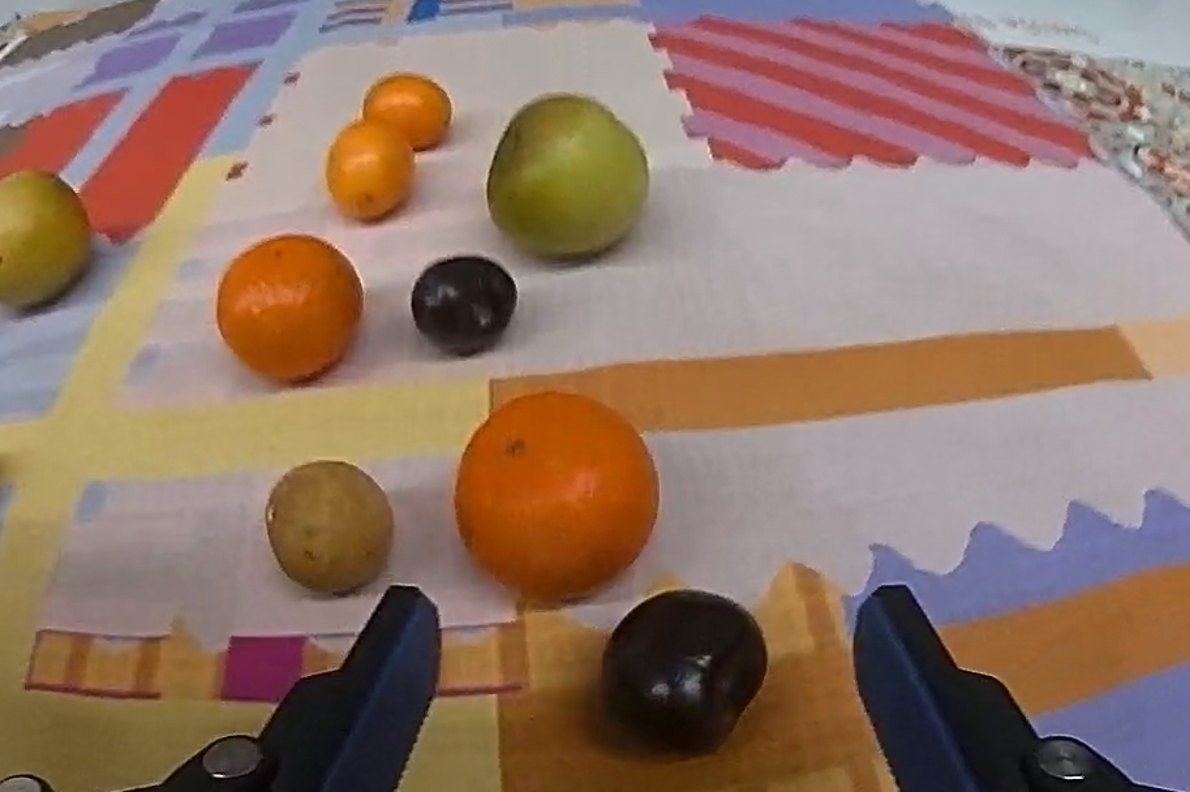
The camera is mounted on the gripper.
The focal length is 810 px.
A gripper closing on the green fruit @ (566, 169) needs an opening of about 45mm.
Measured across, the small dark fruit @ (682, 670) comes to 26mm.
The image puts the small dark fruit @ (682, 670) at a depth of 126mm.
